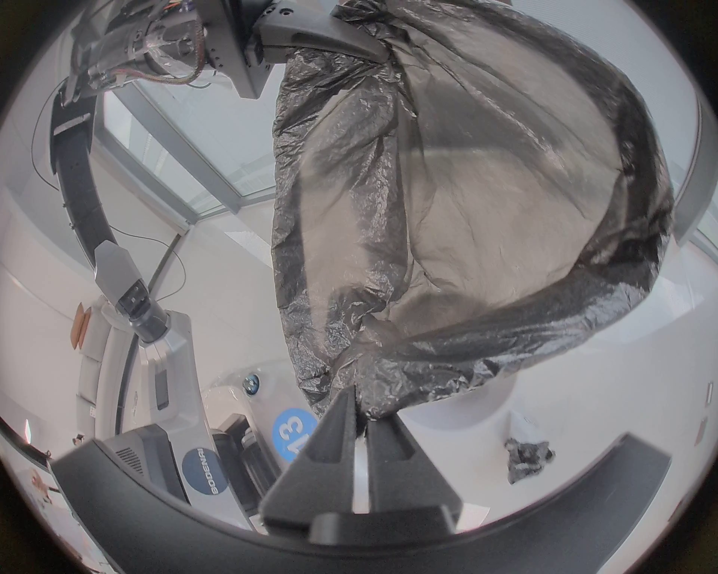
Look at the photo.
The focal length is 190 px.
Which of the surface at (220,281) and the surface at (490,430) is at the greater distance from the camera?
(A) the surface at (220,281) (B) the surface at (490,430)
A
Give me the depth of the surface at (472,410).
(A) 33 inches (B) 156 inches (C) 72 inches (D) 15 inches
D
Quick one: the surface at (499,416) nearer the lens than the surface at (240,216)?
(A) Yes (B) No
A
